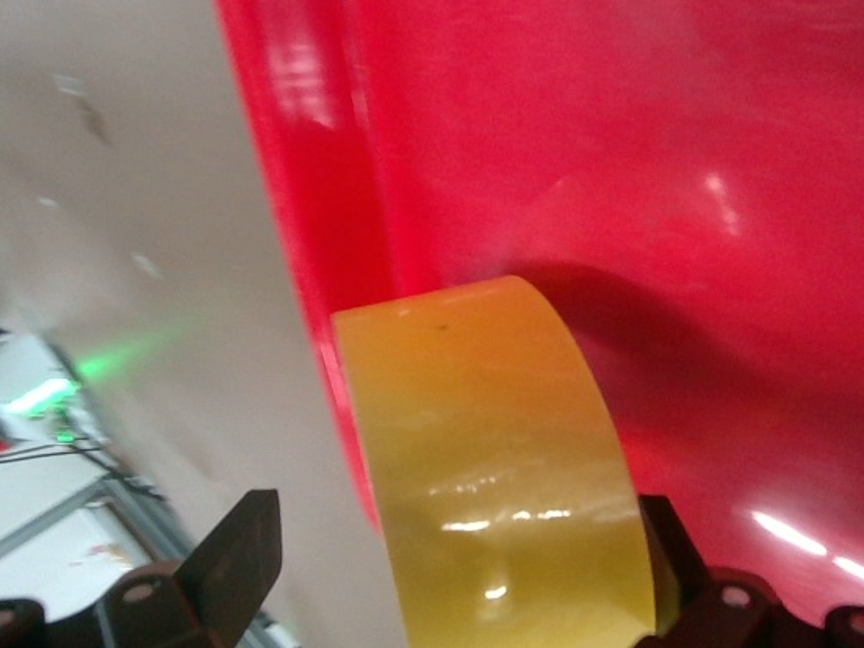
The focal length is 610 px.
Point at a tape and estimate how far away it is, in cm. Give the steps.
Pixel: (506, 496)
Edges: (377, 510), (621, 451)
Span in the image = sqrt((621 - 377)**2 + (510 - 451)**2) = 251 px
True span ~ 4.8 cm
Distance = focal length * true span / span in the image = 610 * 4.8 / 251 = 11.7 cm
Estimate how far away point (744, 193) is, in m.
0.13
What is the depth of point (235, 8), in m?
0.17
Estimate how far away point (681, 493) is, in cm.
18.1
